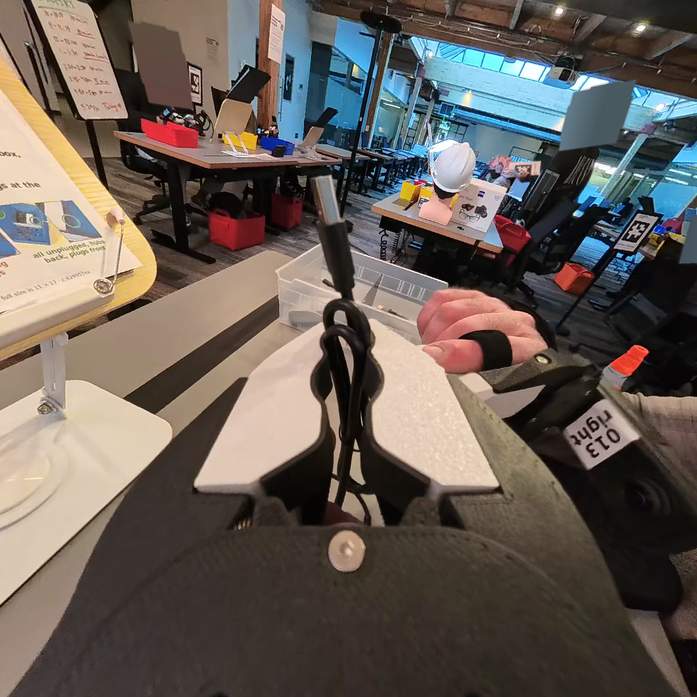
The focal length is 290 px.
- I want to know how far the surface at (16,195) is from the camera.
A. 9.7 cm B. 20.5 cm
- B
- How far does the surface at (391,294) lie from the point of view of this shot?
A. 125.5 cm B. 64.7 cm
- B
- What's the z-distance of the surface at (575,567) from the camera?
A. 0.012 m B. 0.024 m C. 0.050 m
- C
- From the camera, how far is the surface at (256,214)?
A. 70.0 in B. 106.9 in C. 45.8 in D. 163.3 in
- B
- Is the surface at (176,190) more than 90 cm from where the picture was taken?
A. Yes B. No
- A
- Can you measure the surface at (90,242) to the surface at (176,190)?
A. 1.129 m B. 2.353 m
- B
